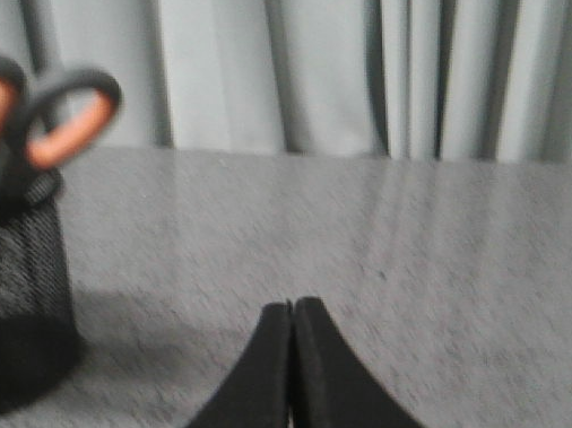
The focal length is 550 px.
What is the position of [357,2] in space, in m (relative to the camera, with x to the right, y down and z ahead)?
(0.072, -0.213, 0.551)

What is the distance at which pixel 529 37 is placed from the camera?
526 millimetres

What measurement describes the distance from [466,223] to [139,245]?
24.9 cm

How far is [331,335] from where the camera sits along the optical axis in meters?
0.10

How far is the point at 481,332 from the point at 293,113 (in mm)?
377

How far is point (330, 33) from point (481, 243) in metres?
0.29

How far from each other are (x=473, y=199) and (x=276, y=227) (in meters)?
0.18

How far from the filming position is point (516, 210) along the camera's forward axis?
45.3 cm

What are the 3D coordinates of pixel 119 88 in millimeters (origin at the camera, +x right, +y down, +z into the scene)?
(-64, -48, 213)

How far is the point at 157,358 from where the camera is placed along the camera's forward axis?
11.42 inches

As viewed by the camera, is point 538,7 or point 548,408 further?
point 538,7

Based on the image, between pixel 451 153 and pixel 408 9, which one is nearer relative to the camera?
pixel 408 9

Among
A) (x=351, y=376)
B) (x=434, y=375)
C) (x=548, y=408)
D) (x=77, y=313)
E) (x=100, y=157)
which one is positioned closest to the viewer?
(x=351, y=376)

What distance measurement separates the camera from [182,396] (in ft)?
0.87

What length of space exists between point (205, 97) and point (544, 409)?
1.464 feet

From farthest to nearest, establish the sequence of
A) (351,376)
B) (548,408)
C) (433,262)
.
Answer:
(433,262), (548,408), (351,376)

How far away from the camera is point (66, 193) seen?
49.9cm

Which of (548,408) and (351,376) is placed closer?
(351,376)

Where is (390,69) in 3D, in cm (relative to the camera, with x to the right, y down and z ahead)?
(10.7, -14.8, 56.0)

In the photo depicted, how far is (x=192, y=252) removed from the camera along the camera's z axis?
1.295 ft

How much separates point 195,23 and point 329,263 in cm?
31.5

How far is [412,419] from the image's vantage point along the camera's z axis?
72mm

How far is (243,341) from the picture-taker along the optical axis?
302mm
